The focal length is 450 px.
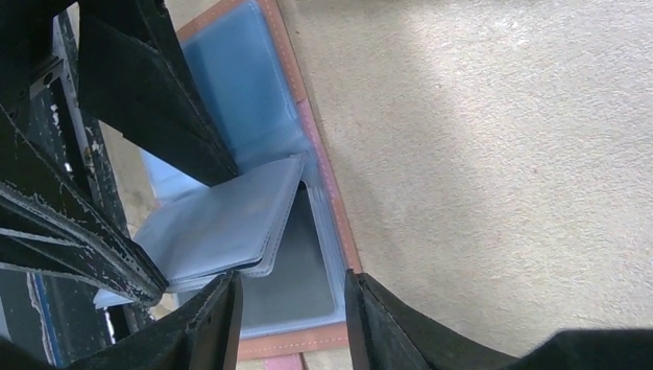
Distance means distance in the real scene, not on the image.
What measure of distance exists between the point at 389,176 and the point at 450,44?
5.2 centimetres

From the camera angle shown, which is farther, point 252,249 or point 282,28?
point 282,28

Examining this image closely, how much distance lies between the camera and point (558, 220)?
0.493ft

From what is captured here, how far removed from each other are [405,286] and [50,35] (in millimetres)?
171

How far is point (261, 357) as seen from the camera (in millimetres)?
210

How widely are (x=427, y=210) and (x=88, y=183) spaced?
21.1 centimetres

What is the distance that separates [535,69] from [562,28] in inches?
0.56

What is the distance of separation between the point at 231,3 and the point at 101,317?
195mm

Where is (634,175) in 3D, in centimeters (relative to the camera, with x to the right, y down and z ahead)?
(9.2, -0.3, 14.0)

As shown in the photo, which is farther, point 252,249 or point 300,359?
point 300,359

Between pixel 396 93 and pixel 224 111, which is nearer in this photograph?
pixel 396 93

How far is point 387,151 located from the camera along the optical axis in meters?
0.177

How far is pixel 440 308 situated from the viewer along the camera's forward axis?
0.170 meters

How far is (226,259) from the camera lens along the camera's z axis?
0.148 metres

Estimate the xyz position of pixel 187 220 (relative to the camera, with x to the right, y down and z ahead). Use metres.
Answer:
(-0.059, 0.015, 0.188)

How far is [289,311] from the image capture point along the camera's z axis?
195 millimetres

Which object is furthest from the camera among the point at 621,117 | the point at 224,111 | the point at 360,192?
the point at 224,111

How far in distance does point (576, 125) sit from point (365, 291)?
0.087 metres

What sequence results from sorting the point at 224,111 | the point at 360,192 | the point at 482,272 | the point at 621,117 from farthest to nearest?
1. the point at 224,111
2. the point at 360,192
3. the point at 482,272
4. the point at 621,117

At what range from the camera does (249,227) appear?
15.7 cm

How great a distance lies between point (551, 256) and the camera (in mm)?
152

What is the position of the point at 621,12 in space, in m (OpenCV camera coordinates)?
(0.088, -0.052, 0.139)

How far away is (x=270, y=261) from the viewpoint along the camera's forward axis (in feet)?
0.466
